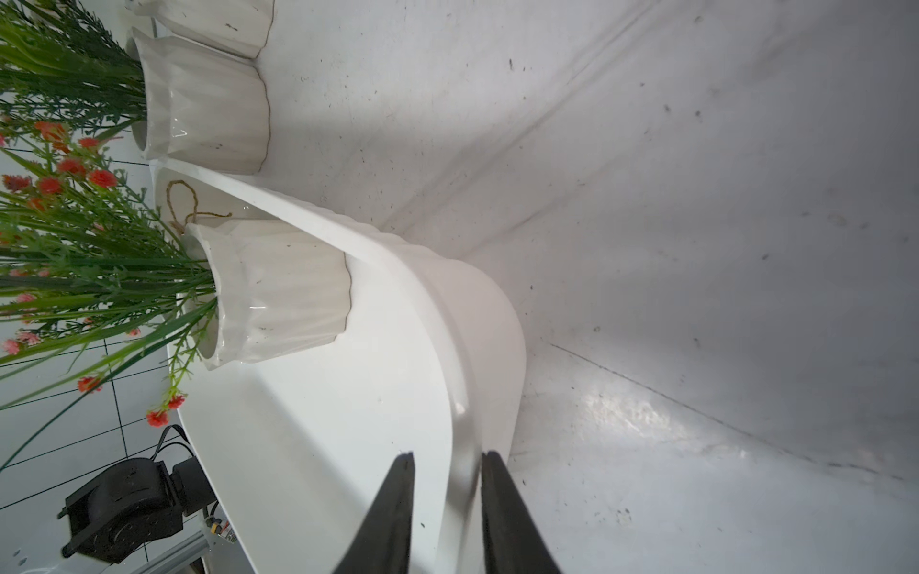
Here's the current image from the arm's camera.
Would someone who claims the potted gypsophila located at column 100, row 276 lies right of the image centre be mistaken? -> yes
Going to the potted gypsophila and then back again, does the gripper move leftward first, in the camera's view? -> yes
